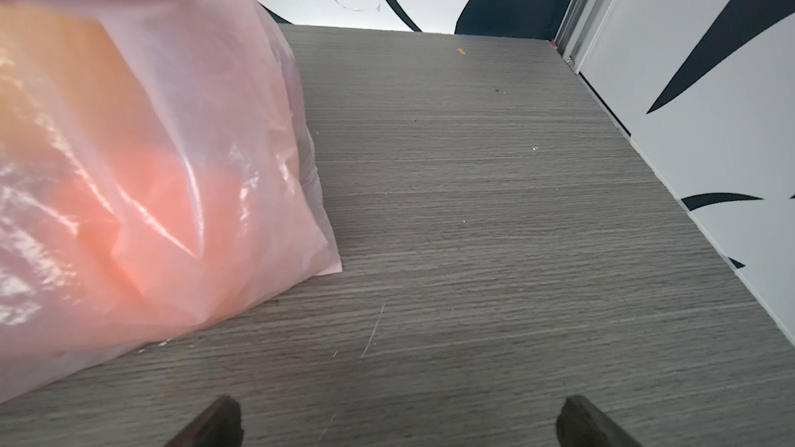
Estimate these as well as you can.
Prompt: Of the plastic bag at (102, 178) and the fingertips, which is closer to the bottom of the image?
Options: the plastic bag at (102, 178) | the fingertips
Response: the fingertips

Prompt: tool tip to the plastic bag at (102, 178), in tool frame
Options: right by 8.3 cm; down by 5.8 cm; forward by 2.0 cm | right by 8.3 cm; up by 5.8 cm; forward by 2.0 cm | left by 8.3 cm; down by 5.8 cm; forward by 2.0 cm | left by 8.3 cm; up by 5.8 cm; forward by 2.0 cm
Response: left by 8.3 cm; up by 5.8 cm; forward by 2.0 cm

